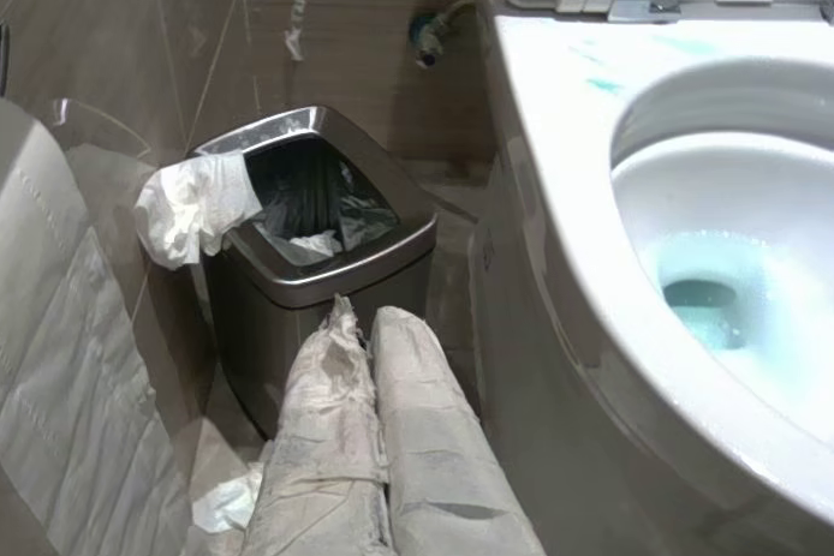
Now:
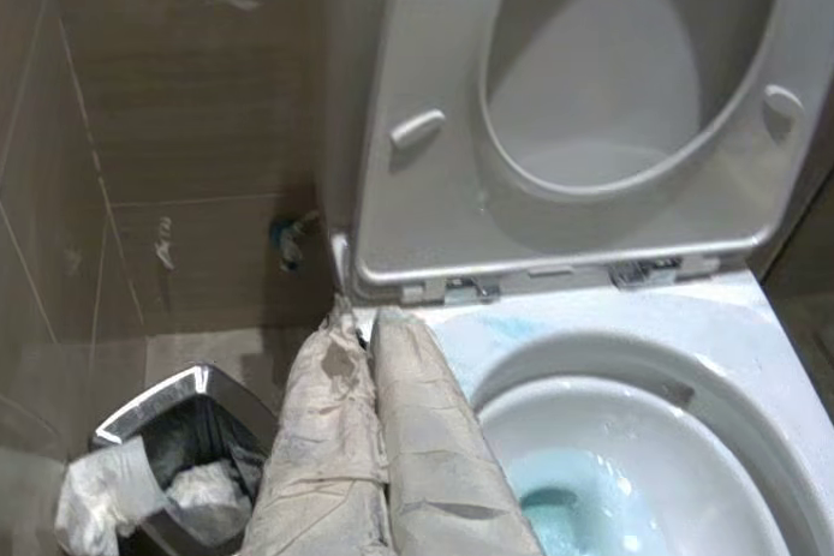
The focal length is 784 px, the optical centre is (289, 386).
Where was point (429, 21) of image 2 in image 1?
out of view
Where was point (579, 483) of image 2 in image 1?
[738, 274]
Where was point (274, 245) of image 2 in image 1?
[412, 42]
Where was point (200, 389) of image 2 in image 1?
[313, 128]
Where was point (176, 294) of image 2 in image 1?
[300, 101]
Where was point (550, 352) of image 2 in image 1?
[735, 86]
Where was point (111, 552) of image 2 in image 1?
[192, 259]
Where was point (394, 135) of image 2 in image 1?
out of view
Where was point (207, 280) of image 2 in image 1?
[335, 86]
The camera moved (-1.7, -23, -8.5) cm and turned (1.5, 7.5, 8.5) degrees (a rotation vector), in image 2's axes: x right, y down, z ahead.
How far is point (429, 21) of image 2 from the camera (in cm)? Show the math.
In image 1: out of view, so can't triangulate
Estimated depth ≈ 55.4 cm
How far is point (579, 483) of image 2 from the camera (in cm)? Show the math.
In image 1: (738, 274)
Lens distortion: small
Without the rotation = (738, 274) rotated by (-1.5, -7.5, -8.5) degrees = (591, 247)
Disparity in y = 247 - 483 = -236 px
Pixels from centre = 247 - 386 = -139 px
Depth = (focal length · move down - pixels from centre · move ahead) / disparity = (784 · (-23) - (-139) · (-8.5)) / (-236) = (-18032 - 1181.5) / (-236) = -19213.5 / (-236) = 81.4 cm
